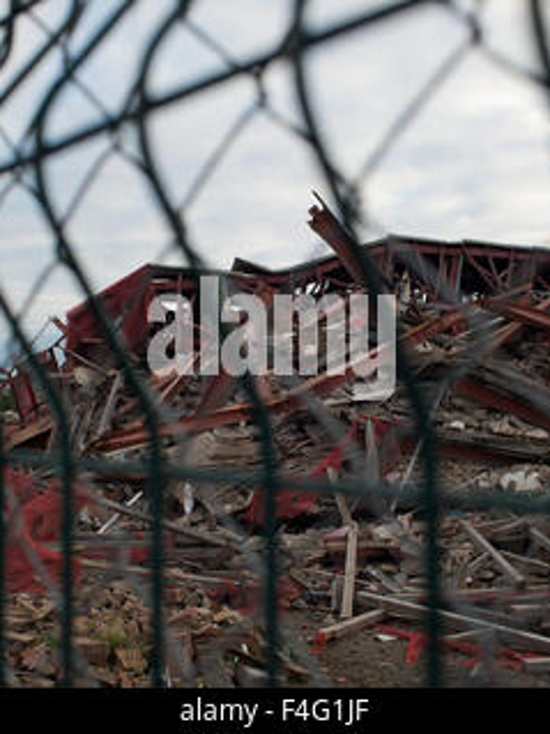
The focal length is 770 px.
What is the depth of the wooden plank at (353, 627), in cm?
405.9
